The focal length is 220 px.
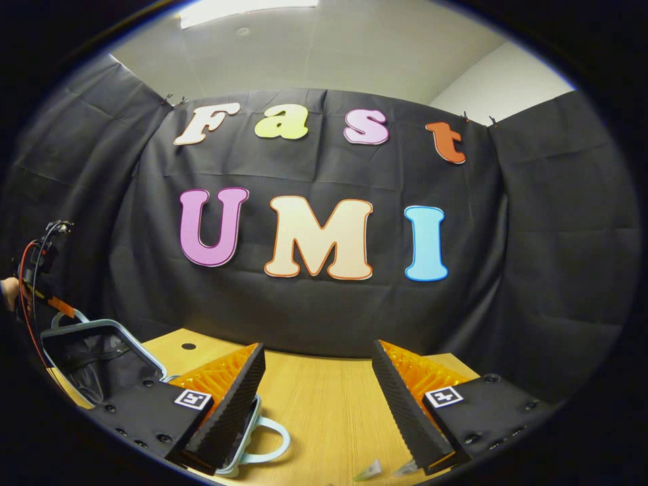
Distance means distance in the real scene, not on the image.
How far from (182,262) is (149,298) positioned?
0.275 m

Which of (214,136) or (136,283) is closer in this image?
(136,283)

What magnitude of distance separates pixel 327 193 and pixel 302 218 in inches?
5.49

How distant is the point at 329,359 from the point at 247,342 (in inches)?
12.29

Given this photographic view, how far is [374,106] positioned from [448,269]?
89.7 centimetres

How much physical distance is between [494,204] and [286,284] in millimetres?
1006

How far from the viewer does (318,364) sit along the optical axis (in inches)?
25.14

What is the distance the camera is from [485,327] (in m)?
0.751

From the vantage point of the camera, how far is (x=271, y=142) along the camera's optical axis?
787mm

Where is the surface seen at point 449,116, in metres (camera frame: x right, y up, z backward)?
(0.685, 0.787, -0.840)

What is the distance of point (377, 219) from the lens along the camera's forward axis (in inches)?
29.77

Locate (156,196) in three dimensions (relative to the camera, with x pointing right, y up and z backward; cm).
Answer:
(-71.3, 23.2, -70.6)

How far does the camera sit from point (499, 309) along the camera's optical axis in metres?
0.725

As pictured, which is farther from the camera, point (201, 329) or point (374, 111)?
point (374, 111)

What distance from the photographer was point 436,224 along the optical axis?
757 millimetres

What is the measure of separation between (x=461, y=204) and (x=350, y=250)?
53.8cm

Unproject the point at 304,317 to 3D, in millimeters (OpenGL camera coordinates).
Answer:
(-67, -288, -696)

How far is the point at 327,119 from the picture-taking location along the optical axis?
32.19 inches

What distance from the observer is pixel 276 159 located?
0.774 meters

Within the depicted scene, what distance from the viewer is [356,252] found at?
73.3 centimetres

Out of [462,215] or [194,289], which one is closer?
[194,289]
